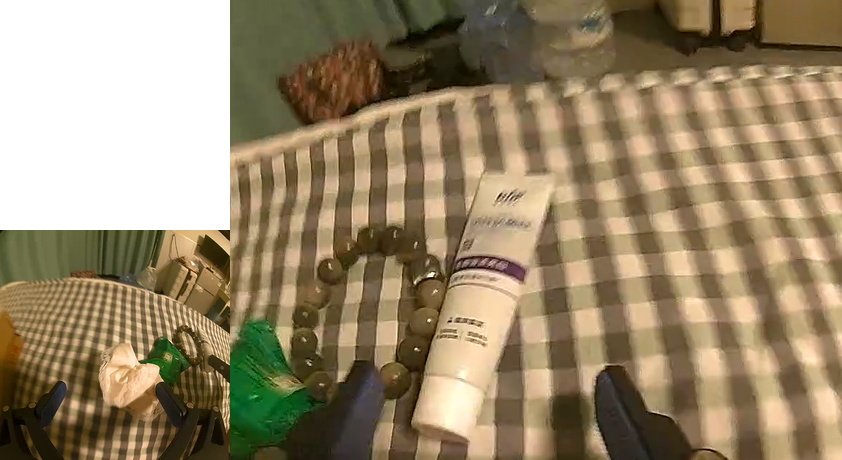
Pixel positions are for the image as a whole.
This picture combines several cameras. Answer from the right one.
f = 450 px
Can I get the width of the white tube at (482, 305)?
2.5 cm
